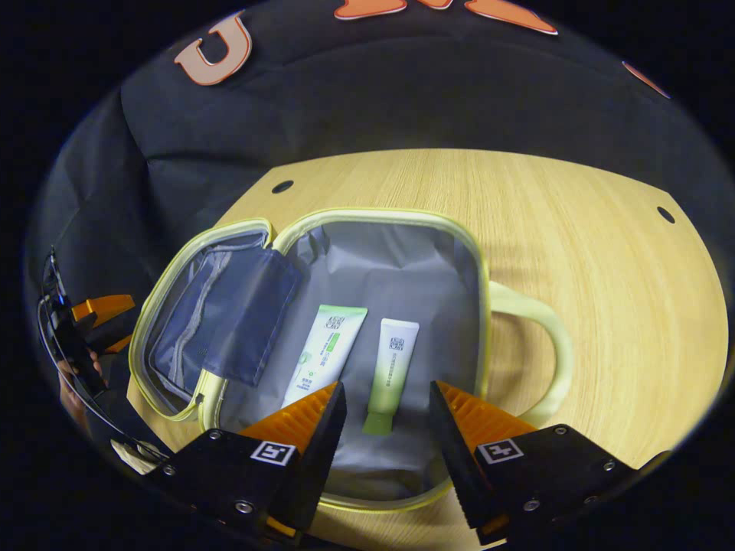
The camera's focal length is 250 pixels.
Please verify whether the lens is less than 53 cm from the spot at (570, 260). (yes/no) yes
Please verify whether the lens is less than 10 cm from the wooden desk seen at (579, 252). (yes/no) no
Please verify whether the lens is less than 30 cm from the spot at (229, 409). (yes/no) yes
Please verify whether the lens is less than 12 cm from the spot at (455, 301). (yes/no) no
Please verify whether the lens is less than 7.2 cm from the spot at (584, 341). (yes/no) no
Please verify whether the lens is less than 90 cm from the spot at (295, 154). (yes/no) yes
